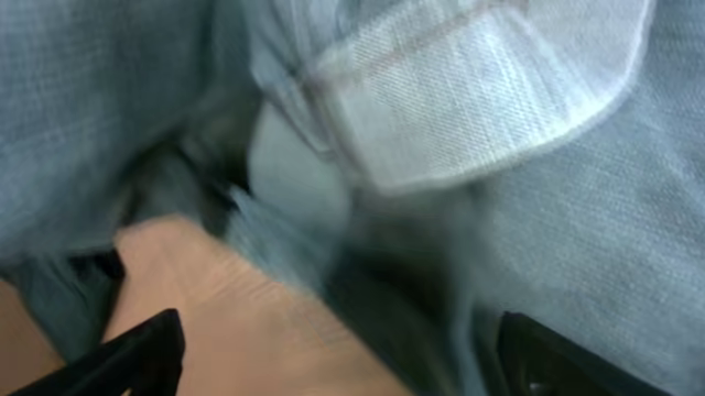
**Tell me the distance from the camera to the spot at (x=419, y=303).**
15.0 centimeters or so.

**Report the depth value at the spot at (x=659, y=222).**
It's about 9.7 centimeters away.

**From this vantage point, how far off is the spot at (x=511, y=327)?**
It's about 8.9 centimeters away.

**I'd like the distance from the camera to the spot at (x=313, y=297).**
Somewhere near 19.4 centimeters.

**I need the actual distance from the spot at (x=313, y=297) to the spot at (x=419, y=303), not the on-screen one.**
My estimate is 6.6 centimeters.

